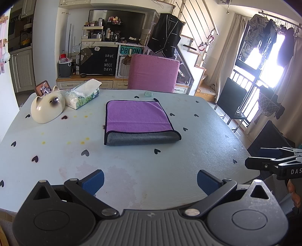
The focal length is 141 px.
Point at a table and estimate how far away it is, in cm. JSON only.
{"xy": [208, 121], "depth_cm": 76.4}
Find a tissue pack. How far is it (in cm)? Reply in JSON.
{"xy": [83, 95], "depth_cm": 57.9}
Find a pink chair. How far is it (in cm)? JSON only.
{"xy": [153, 73], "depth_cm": 196.7}
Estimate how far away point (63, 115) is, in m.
0.544
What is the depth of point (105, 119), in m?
0.583
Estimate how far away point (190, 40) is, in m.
1.869
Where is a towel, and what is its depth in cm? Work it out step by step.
Position in the image: (138, 121)
Endpoints: (105, 123), (170, 120)
Apparent size = √((170 - 105)² + (123 - 120)²) = 65 px
Actual size ≈ 29.9 cm
Depth = focal length × actual size / apparent size = 141 × 29.9 / 65 = 64.9 cm
